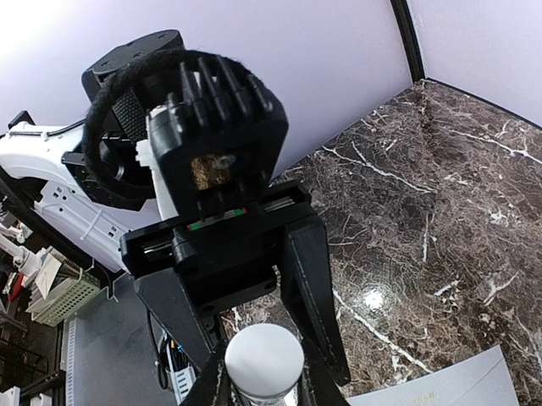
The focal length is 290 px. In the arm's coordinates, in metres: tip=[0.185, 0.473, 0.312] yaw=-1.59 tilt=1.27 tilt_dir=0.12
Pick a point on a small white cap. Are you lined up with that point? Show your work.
Small white cap: pixel (264, 354)
Going straight down, the gripper lands at: (264, 350)
Offset right in the picture ≈ 0.007 m
Offset up in the picture ≈ -0.006 m
Picture right, in the arm's axes = (cos(yaw), sin(yaw)) = (cos(-1.59), sin(-1.59)) = (-0.019, -1.000)
Picture up, in the arm's axes = (-sin(yaw), cos(yaw)) = (1.000, -0.019)
Move = offset right × picture right + offset up × picture up = 0.007 × (-0.019, -1.000) + (-0.006) × (1.000, -0.019) = (-0.006, -0.007) m
New position = tip + move = (0.185, 0.473) + (-0.006, -0.007) = (0.179, 0.466) m
Length of the move = √((-0.006)² + (-0.007)²) = 0.009 m
Lined up (within 0.02 m)? 0.009 < 0.02, so yes
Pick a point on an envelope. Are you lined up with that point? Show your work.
Envelope: pixel (478, 381)
Going straight down, the gripper lands at: (264, 350)
Offset right in the picture ≈ 0.138 m
Offset up in the picture ≈ -0.013 m
Picture right, in the arm's axes = (cos(yaw), sin(yaw)) = (cos(-1.59), sin(-1.59)) = (-0.019, -1.000)
Picture up, in the arm's axes = (-sin(yaw), cos(yaw)) = (1.000, -0.019)
Move = offset right × picture right + offset up × picture up = 0.138 × (-0.019, -1.000) + (-0.013) × (1.000, -0.019) = (-0.016, -0.138) m
New position = tip + move = (0.185, 0.473) + (-0.016, -0.138) = (0.169, 0.335) m
Length of the move = √((-0.016)² + (-0.138)²) = 0.139 m
Lined up (within 0.02 m)? 0.139 ≥ 0.02, so no
